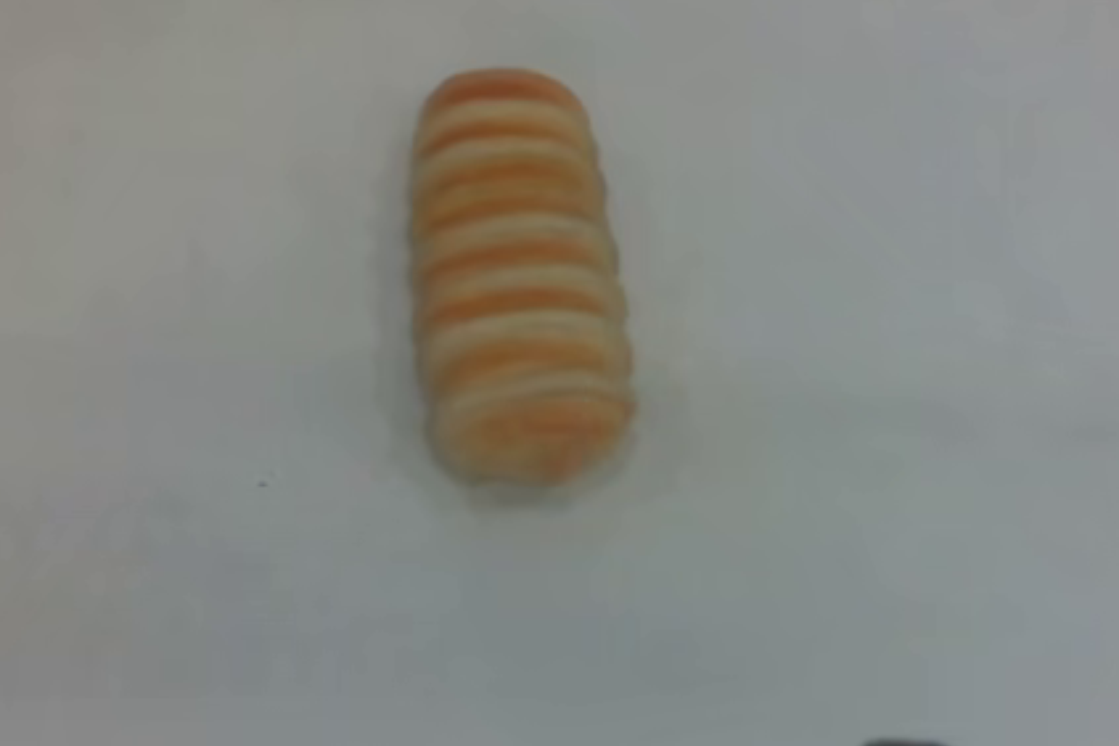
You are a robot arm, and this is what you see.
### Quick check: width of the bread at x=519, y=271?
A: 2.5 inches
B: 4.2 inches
A: 2.5 inches

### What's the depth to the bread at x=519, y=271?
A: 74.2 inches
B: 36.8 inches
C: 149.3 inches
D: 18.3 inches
D: 18.3 inches

